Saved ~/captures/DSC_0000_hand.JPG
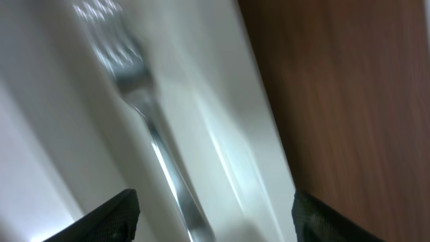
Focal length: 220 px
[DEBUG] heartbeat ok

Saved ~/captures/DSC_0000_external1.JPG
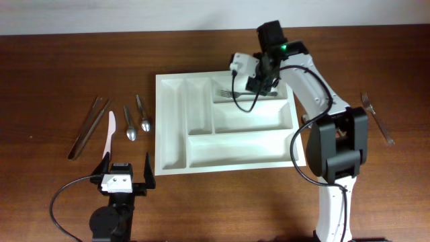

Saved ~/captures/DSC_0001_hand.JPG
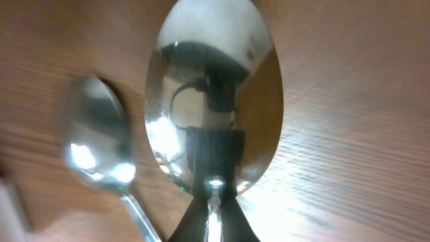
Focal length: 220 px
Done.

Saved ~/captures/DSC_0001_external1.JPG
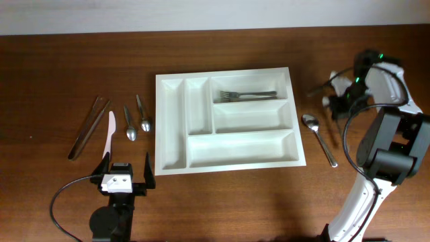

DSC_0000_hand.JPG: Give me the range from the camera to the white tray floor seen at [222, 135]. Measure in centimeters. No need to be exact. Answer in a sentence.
The white tray floor seen at [222, 135] appears at a camera distance of 17 centimeters.
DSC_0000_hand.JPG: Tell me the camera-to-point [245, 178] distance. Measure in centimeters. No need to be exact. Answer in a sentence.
From the lens, point [245, 178] is about 17 centimeters away.
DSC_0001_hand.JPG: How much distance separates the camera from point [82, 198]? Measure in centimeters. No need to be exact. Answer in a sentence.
The distance from the camera to point [82, 198] is 16 centimeters.
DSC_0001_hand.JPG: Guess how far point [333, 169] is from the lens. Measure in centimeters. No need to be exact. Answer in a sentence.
Point [333, 169] lies at roughly 12 centimeters from the camera.
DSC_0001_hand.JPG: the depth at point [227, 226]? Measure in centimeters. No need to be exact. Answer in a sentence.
The range from the camera to point [227, 226] is 6 centimeters.
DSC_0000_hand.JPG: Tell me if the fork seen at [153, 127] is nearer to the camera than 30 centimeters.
yep
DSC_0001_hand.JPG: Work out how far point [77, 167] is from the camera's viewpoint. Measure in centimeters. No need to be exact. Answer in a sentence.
Point [77, 167] has a depth from the camera of 14 centimeters.
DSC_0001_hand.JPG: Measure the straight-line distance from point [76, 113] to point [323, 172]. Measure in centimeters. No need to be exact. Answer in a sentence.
From point [76, 113] to point [323, 172] it is 15 centimeters.
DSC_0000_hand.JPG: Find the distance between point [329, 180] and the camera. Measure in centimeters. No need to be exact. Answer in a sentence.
Point [329, 180] has a depth from the camera of 21 centimeters.
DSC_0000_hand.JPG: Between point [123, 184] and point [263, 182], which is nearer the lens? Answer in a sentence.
Between point [123, 184] and point [263, 182], the nearer to the camera turns out to be point [263, 182].
